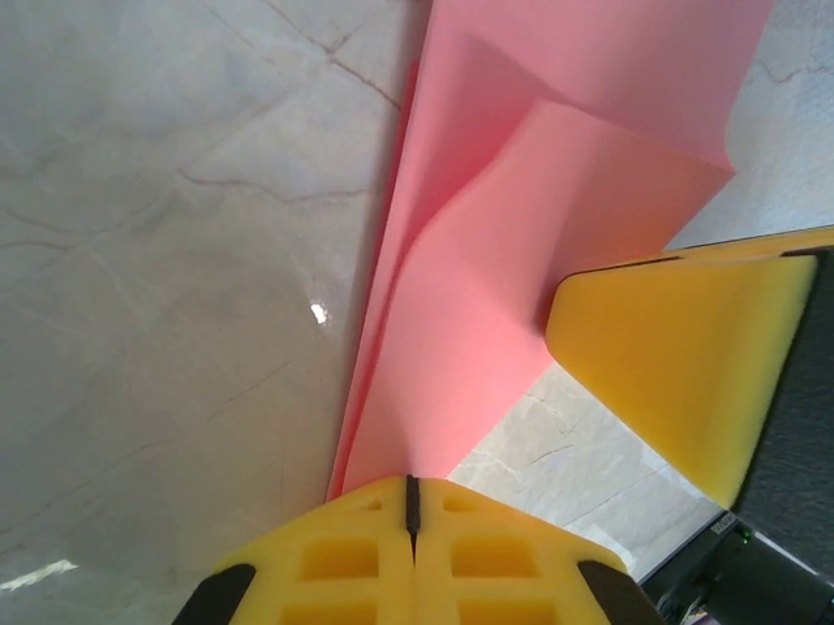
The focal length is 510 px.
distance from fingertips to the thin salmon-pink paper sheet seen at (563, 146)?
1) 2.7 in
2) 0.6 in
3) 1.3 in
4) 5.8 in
1) 2.7 in
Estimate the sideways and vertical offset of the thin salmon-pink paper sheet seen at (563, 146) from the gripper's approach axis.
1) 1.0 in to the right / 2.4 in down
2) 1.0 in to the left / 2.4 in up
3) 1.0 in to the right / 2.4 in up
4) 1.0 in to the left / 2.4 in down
3) 1.0 in to the right / 2.4 in up
